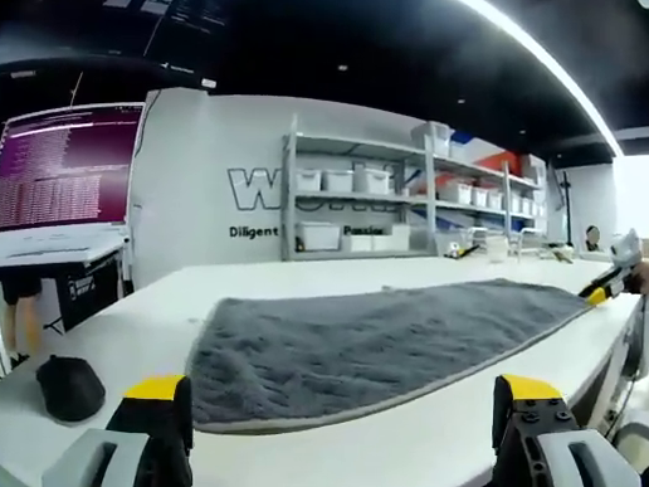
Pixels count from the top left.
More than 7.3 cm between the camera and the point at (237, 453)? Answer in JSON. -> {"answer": true}
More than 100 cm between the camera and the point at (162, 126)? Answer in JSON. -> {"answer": true}
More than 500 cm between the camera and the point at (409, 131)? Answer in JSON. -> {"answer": false}
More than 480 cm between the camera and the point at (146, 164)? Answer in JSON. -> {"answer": false}
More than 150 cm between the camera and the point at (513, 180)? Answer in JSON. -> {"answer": true}
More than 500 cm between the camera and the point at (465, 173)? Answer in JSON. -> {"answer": false}
